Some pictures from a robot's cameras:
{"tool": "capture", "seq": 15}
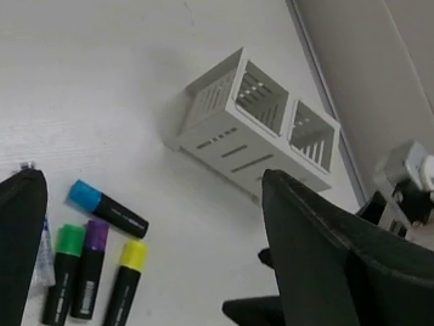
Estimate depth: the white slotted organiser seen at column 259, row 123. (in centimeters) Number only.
57.6
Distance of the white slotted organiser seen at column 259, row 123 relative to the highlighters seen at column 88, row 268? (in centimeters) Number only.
25.7
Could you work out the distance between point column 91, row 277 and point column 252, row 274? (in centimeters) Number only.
24.8
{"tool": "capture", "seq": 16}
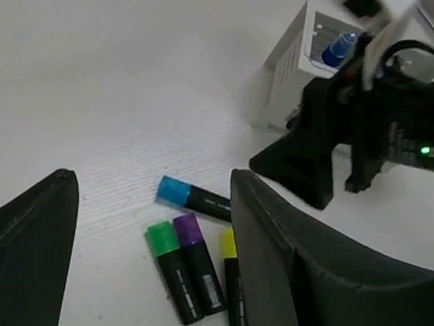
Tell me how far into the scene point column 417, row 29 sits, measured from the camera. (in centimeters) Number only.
79.5
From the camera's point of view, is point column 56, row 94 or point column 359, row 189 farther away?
point column 56, row 94
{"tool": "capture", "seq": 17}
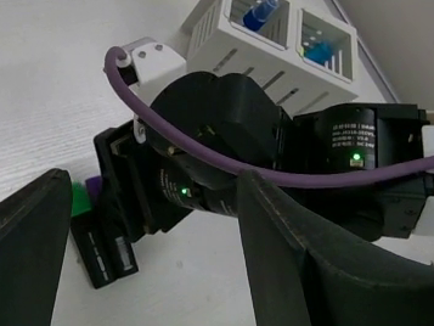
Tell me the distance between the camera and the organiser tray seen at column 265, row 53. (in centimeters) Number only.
51.0
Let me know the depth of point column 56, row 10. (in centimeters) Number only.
54.2
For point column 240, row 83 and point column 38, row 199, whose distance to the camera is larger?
point column 240, row 83
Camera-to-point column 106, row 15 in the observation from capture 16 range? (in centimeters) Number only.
60.6
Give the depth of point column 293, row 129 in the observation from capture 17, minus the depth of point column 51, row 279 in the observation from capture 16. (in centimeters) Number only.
21.0
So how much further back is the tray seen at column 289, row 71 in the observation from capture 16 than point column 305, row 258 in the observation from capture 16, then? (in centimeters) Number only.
45.7
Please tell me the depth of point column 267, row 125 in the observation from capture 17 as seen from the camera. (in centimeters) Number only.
29.5
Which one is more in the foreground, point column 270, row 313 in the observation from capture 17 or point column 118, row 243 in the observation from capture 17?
point column 270, row 313 in the observation from capture 17
